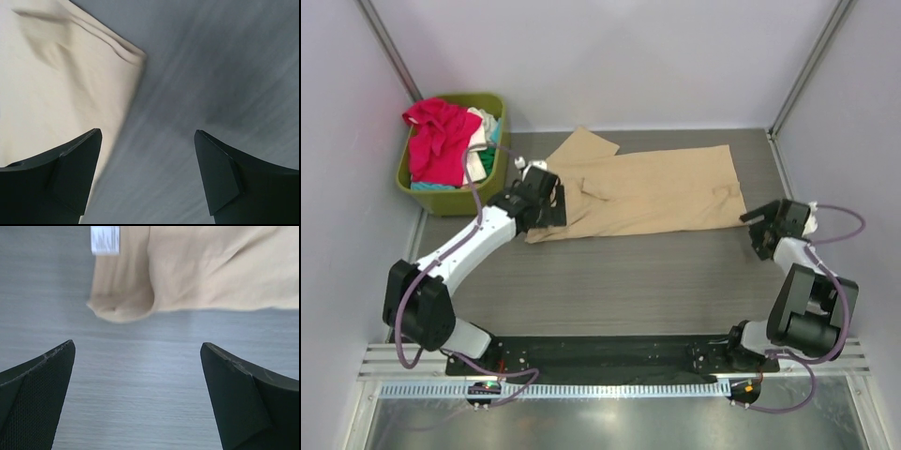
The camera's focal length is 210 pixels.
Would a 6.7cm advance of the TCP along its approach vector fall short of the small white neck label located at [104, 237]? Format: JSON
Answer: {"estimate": true}
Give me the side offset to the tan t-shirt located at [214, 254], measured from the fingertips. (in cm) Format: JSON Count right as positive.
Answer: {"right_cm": 8.8}
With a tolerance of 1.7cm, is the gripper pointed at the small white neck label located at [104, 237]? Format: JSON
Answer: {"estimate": false}
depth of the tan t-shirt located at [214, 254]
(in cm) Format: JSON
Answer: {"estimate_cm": 25.0}
